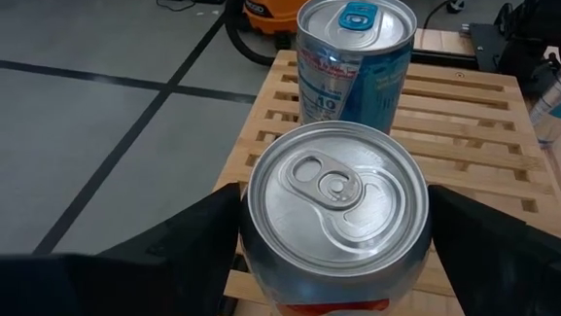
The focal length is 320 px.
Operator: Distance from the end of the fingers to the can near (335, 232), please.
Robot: 21 mm.
